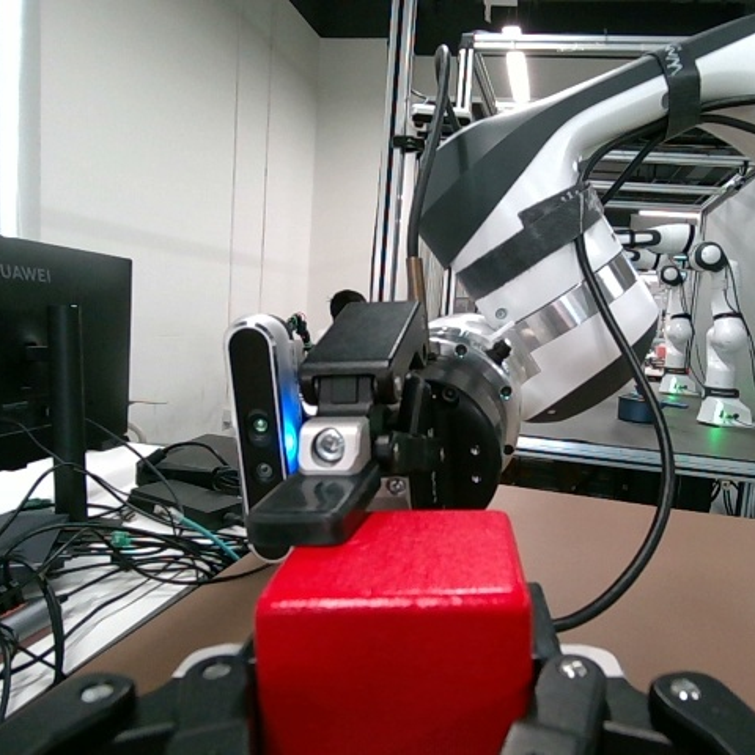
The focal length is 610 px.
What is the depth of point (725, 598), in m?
0.839
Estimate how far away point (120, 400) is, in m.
1.099
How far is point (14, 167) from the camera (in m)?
2.371
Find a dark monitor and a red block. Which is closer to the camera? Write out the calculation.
Dark monitor: pixel (0, 283), depth ≈ 81.1 cm
Red block: pixel (392, 636), depth ≈ 10.3 cm
Comparison: 10.3 < 81.1
Closer: red block
